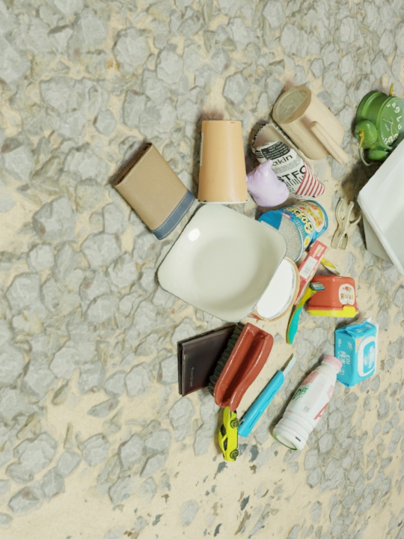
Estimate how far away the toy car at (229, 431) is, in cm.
120.6
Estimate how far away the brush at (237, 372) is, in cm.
114.4
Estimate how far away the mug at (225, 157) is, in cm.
104.2
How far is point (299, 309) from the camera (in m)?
1.28
